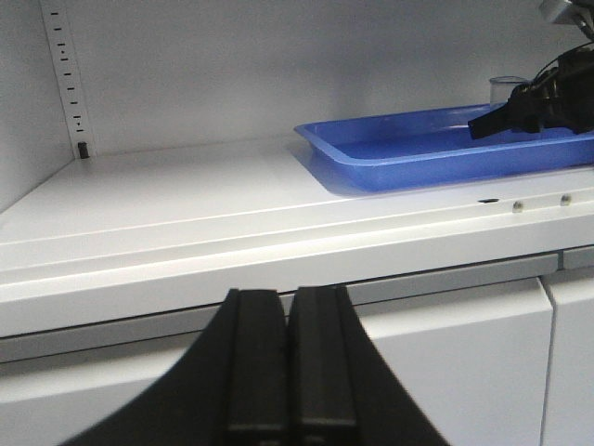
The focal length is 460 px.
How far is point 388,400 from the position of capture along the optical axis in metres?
0.07

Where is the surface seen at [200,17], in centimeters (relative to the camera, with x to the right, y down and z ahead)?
(-12.4, -26.9, 66.9)

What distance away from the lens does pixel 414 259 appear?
32.2 centimetres

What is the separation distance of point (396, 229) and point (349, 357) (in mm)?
263

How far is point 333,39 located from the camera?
0.71m

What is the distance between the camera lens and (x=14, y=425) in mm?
300

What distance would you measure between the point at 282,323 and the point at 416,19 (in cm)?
73.1

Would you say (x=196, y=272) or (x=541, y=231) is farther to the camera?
(x=541, y=231)

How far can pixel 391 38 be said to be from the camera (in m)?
0.73

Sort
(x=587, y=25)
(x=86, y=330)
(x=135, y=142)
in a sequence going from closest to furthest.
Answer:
(x=86, y=330) < (x=587, y=25) < (x=135, y=142)

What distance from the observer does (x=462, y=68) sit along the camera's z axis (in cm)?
75.9

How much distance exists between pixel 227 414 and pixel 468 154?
36.5 cm

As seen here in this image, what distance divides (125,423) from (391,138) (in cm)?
58.8

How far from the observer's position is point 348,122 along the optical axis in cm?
62.0

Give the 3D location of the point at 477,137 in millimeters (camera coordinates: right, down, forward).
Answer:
(204, -70, 495)

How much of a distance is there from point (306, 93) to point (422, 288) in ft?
1.52

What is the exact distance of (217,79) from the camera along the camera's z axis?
2.286ft

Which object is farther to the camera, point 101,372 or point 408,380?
point 408,380

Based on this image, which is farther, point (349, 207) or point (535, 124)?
point (535, 124)

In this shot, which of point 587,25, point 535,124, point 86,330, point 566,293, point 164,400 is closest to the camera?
point 164,400

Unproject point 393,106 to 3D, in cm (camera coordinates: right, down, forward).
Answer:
(17.4, -15.8, 75.5)

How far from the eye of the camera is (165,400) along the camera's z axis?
0.07 metres

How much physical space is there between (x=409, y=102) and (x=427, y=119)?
0.13 metres
